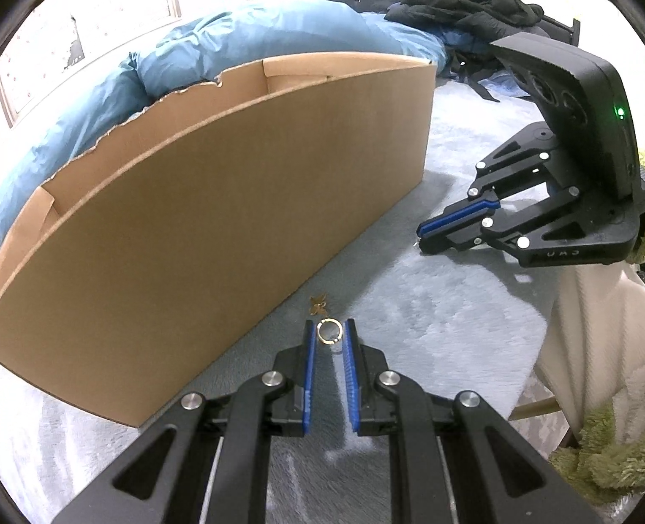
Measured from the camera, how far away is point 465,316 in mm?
130

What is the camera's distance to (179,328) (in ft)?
0.322

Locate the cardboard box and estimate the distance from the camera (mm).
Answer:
(224,218), 90 mm

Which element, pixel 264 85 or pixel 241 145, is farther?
pixel 264 85

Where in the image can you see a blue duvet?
[113,88]

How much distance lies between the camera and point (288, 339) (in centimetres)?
13.6

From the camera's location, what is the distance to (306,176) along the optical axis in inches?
4.32

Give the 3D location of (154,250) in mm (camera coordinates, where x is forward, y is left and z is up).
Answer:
(73, 56, 4)

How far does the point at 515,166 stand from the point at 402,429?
17.1 cm

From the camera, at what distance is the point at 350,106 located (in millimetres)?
103

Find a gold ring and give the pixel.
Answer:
(328, 332)

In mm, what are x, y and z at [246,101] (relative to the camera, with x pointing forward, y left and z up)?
(263, 93, 196)

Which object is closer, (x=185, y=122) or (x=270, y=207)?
(x=270, y=207)

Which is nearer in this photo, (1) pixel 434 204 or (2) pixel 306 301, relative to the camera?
(2) pixel 306 301

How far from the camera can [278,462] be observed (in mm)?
92

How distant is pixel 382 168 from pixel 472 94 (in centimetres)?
56.9

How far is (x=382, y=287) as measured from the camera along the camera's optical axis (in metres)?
0.150

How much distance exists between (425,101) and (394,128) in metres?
0.047

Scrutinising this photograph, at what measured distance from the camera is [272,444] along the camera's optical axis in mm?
98

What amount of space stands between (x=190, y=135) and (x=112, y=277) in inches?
2.02
